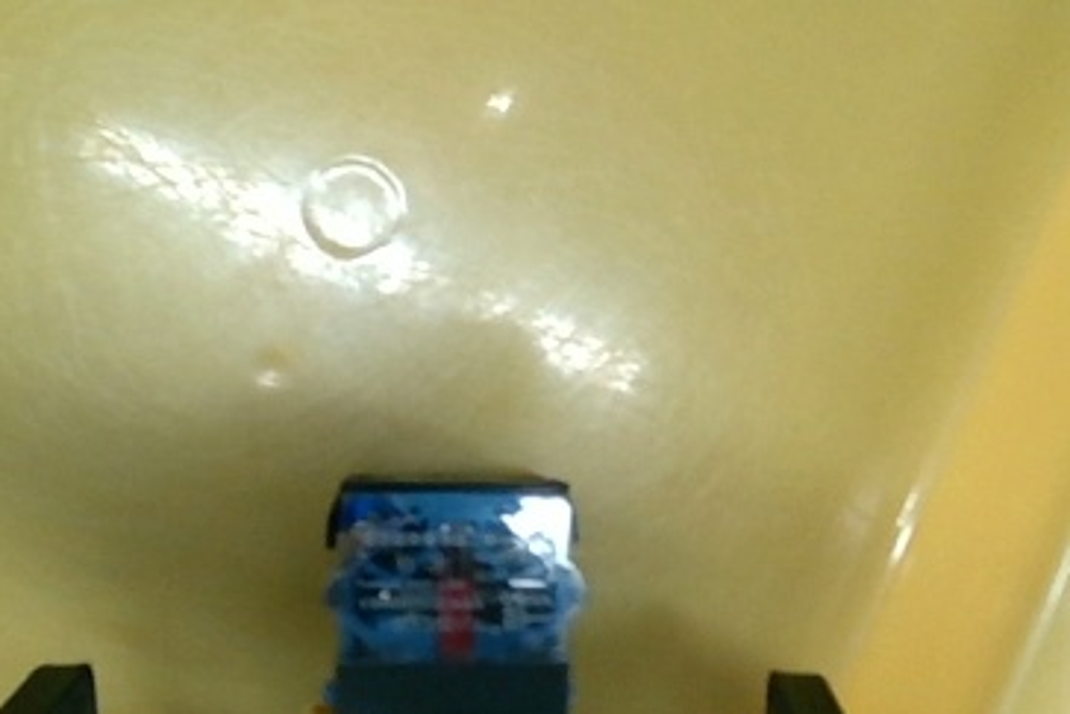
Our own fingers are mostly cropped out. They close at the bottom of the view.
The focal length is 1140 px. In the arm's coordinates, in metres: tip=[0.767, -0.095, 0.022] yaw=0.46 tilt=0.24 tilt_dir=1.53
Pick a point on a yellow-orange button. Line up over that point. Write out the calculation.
Yellow-orange button: at (451, 647)
Going straight down, the gripper lands at: (441, 701)
Error right in the picture ≈ 0.002 m
Error up in the picture ≈ 0.008 m
Picture right, in the arm's axes = (cos(yaw), sin(yaw)) = (cos(0.46), sin(0.46)) = (0.896, 0.444)
Picture up, in the arm's axes = (-sin(yaw), cos(yaw)) = (-0.444, 0.896)
Move = error right * picture right + error up * picture up = 0.002 * (0.896, 0.444) + 0.008 * (-0.444, 0.896) = (-0.002, 0.008) m
Goal = tip + move = (0.767, -0.095) + (-0.002, 0.008) = (0.765, -0.087) m
Length of the move = sqrt((-0.002)^2 + 0.008^2) = 0.008 m
Lined up to begin with (within 0.02 m)? 0.008 < 0.02, so yes
